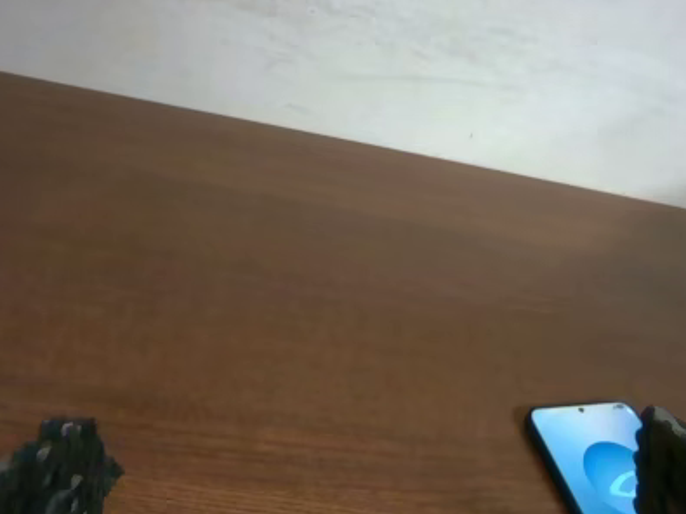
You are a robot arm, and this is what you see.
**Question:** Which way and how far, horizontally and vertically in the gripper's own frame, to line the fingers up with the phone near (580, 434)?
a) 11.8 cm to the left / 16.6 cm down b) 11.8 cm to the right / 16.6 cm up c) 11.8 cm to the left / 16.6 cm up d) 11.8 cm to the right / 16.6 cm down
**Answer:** d

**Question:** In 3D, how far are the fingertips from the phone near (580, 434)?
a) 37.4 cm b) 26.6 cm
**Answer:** b

